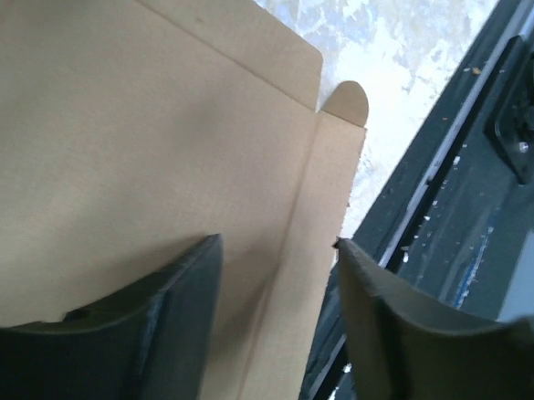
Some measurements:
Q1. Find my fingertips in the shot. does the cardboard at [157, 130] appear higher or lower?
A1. higher

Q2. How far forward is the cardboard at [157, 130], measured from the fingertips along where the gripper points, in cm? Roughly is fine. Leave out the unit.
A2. 3

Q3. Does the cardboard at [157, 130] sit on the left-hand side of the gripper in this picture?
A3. yep

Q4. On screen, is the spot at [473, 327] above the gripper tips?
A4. nope

